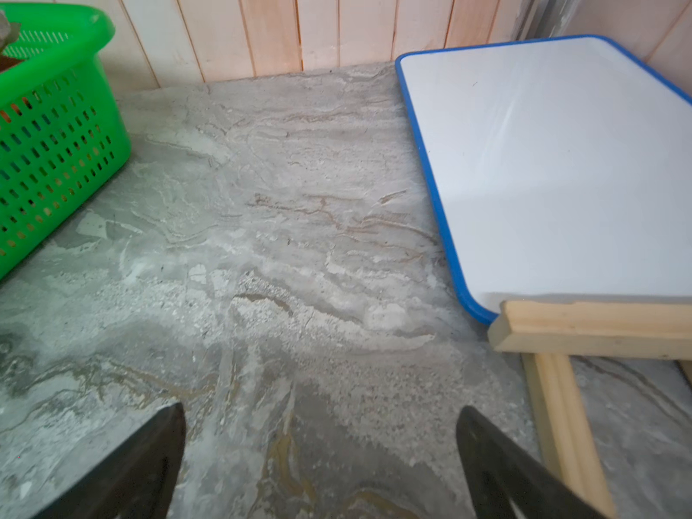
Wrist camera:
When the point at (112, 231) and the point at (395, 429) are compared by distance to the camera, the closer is the point at (395, 429).
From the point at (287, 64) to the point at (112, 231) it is 28.0 cm.
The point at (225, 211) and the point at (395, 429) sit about 18.1 cm from each other.
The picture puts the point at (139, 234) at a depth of 20.9 cm.
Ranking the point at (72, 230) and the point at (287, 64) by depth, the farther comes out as the point at (287, 64).
